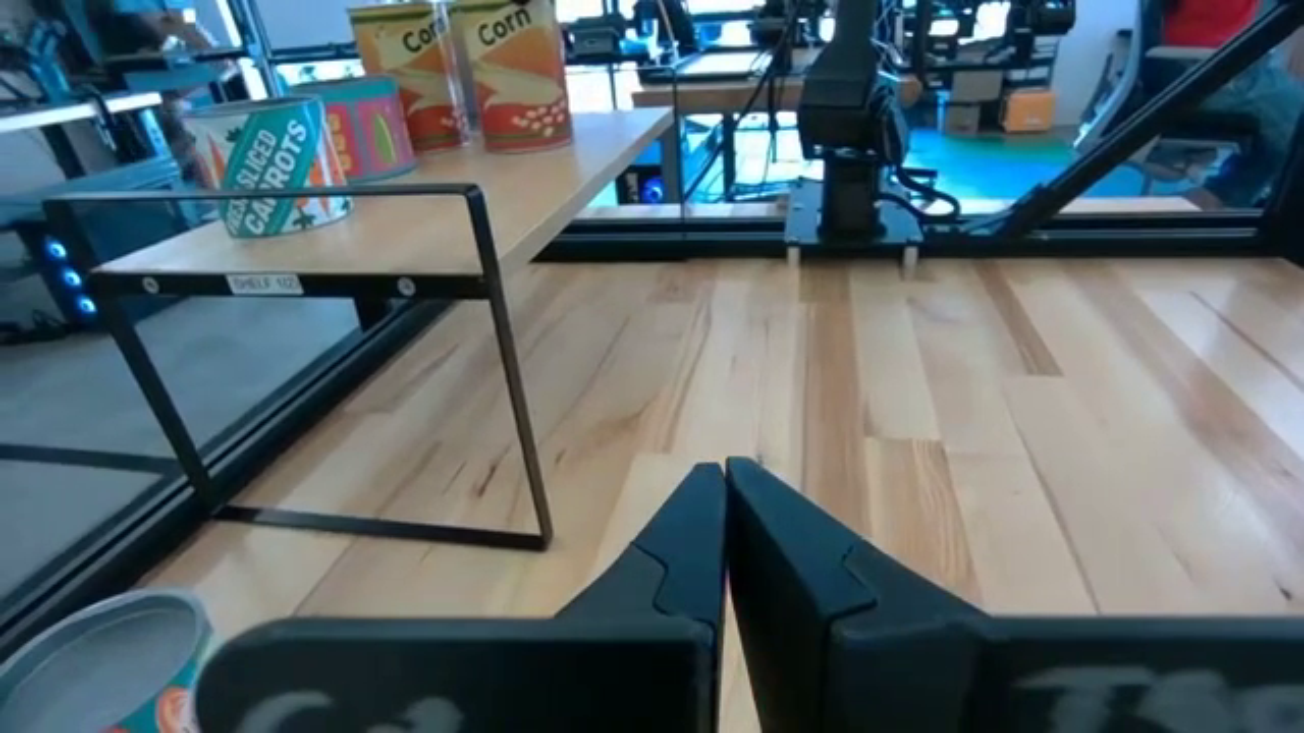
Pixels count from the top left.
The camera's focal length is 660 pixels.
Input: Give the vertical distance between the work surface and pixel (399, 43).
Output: 22.0cm
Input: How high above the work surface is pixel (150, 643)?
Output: 5.2cm
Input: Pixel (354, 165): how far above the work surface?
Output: 15.7cm
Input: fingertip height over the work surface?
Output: 17.5cm
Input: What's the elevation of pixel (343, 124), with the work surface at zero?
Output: 18.2cm
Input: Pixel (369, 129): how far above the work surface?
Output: 17.7cm
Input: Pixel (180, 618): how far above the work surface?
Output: 5.6cm
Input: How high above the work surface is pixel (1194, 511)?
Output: 0.0cm
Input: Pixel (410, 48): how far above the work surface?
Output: 21.6cm
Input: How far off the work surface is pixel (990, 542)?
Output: 0.0cm
